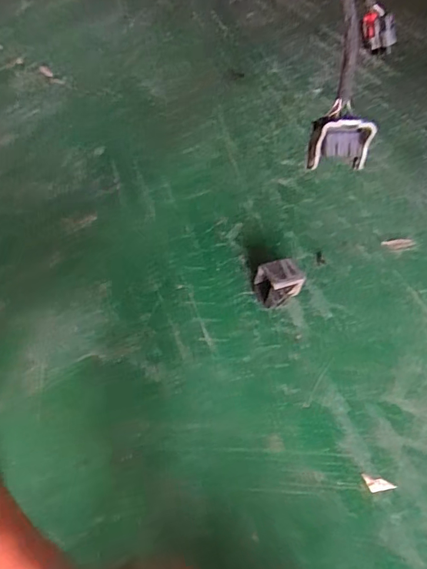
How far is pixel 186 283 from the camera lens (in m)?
0.589

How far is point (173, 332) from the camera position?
1.812 ft

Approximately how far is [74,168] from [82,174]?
0.88 inches

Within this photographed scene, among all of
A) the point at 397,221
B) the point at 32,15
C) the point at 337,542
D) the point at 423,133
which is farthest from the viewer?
the point at 32,15

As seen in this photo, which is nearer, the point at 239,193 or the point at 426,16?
the point at 239,193

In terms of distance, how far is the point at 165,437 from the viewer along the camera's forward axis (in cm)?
48.7

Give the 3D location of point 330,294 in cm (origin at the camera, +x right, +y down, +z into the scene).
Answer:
(14.4, 1.2, 57.1)

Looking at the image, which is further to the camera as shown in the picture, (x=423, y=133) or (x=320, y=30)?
(x=320, y=30)

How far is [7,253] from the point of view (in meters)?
0.631

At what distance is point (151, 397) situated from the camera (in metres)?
0.510

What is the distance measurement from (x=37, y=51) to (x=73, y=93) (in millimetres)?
192

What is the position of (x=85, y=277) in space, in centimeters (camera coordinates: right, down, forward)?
(-16.6, -0.9, 60.1)

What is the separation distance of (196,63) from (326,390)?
24.10 inches

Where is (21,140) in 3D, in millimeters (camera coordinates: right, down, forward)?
(-314, -236, 760)

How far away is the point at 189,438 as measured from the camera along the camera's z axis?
19.17 inches

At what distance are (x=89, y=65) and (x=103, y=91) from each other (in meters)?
0.126

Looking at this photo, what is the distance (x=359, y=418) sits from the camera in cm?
49.0

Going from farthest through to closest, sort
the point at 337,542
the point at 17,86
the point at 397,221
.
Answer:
the point at 17,86
the point at 397,221
the point at 337,542

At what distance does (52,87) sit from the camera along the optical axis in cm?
81.6

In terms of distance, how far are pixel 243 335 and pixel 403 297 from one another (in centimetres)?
19.9

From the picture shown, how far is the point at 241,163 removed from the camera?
69.6 centimetres

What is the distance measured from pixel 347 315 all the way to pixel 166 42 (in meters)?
0.605

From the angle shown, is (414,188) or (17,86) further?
(17,86)
